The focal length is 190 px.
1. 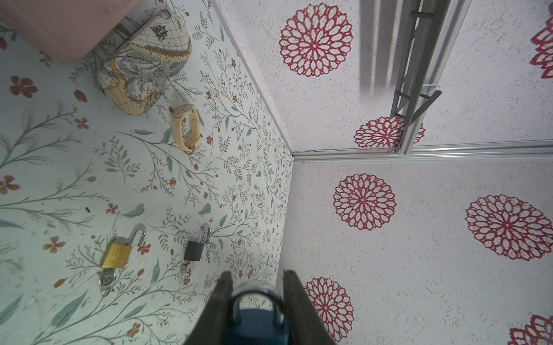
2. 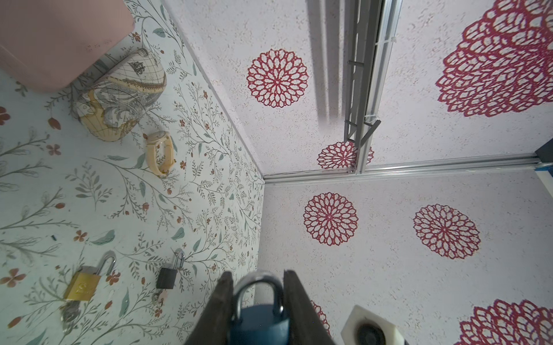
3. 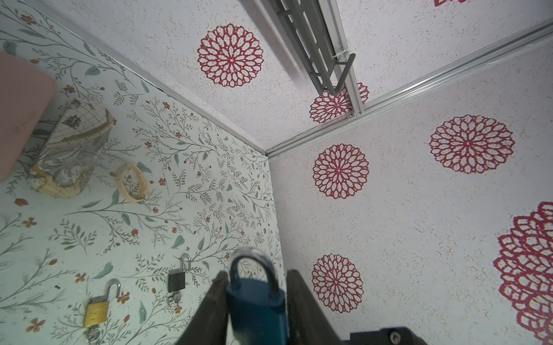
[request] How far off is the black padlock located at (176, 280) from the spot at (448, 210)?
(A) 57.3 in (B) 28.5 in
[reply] B
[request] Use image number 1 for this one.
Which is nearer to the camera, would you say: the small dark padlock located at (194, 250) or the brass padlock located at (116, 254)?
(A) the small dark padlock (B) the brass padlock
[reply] B
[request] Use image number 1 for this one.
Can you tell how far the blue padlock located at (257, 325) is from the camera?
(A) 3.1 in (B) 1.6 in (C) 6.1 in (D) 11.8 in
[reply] A
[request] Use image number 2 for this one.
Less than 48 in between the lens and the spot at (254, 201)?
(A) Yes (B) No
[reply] A
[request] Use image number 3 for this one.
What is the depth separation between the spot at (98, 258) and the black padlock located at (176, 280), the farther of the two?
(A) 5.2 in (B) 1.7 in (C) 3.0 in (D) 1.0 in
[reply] C
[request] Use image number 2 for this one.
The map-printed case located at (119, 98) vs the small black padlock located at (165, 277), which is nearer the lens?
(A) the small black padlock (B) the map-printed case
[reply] B
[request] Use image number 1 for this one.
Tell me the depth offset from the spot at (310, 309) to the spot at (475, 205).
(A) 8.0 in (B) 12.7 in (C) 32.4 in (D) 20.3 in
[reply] D
